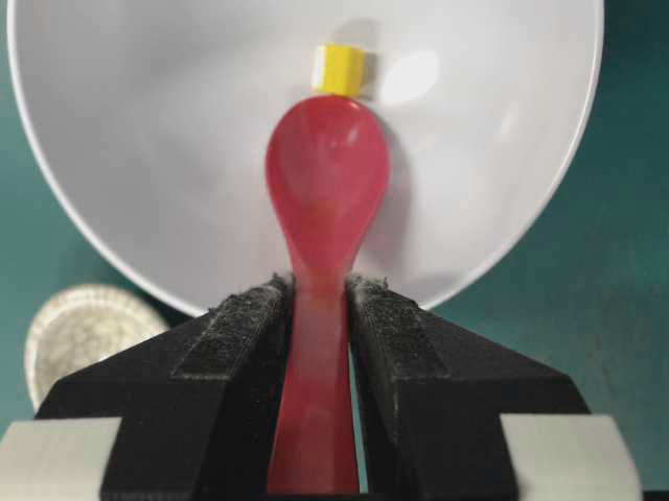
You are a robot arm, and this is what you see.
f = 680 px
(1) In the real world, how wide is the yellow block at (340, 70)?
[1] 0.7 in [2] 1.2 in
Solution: 1
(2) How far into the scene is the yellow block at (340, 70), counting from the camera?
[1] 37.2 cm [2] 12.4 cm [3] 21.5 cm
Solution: 3
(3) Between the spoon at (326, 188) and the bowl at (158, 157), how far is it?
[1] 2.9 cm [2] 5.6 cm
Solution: 2
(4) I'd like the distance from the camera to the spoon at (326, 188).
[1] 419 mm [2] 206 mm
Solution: 2
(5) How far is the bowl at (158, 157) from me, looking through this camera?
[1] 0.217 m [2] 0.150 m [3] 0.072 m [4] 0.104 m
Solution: 1
